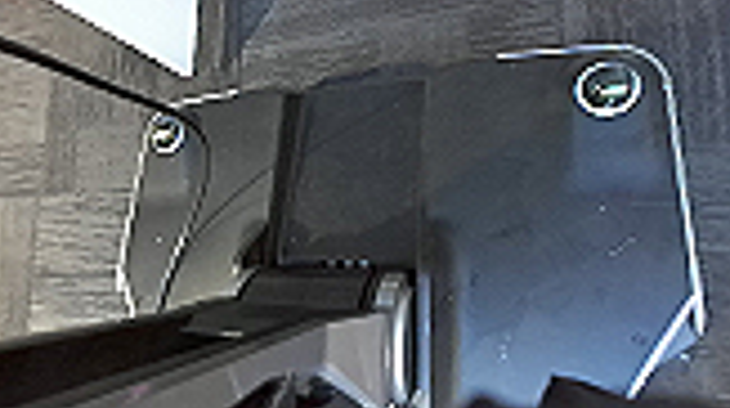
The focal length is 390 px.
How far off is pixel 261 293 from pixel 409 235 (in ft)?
0.57

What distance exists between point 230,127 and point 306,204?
0.497 ft

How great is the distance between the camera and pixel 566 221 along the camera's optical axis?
0.37 m

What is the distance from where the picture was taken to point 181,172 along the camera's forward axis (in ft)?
1.73

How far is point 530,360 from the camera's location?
1.154 feet

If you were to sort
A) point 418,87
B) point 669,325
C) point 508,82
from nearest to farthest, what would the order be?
point 669,325, point 508,82, point 418,87

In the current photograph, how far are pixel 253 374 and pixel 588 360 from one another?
0.30 meters

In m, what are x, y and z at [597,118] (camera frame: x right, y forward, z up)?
(0.225, 0.382, 0.082)

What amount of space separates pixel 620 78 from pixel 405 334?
310 millimetres

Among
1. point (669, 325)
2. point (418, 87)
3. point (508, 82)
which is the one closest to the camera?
point (669, 325)

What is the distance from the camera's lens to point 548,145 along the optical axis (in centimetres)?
39.1

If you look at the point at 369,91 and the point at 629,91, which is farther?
the point at 369,91

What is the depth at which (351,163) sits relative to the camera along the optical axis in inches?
19.30

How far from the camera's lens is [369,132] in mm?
498

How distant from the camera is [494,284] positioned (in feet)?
1.23

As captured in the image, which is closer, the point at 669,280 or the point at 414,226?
the point at 669,280

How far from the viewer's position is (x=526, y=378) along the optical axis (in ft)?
1.15

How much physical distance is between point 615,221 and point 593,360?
0.408 feet

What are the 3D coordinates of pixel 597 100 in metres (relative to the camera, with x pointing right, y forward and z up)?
(0.222, 0.377, 0.098)

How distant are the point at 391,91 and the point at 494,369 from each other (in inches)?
13.49

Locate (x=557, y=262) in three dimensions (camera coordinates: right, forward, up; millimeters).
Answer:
(178, 365, -54)

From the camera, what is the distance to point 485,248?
386 millimetres
